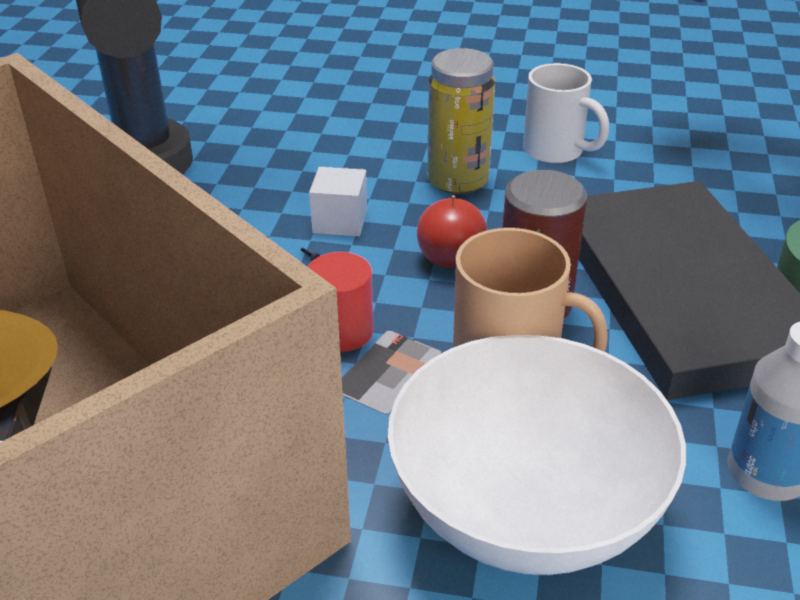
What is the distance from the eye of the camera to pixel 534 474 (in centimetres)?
70.9

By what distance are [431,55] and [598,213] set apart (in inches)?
17.31

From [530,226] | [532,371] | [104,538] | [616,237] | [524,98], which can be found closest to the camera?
[104,538]

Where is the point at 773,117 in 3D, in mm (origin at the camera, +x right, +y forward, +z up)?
(432, 1131, 211)

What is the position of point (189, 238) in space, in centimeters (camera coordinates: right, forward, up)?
(-13.4, 62.5, 3.9)

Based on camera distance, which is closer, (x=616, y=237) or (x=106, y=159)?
(x=106, y=159)

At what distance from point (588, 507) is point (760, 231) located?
407mm

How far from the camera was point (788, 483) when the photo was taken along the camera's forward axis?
0.682 meters

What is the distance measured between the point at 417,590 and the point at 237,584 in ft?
0.387

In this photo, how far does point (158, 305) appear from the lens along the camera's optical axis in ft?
2.379

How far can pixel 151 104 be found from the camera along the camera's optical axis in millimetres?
990

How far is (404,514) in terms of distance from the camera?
686mm

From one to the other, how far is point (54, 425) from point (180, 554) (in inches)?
5.30

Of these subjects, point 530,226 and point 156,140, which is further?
point 156,140

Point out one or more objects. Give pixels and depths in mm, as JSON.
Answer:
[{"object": "card", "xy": [385, 371], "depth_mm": 799}, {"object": "cylinder", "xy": [350, 295], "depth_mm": 784}]

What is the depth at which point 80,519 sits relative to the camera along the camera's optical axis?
0.483 metres

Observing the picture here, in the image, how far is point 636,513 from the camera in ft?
2.132

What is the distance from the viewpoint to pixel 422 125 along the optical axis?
1.121 m
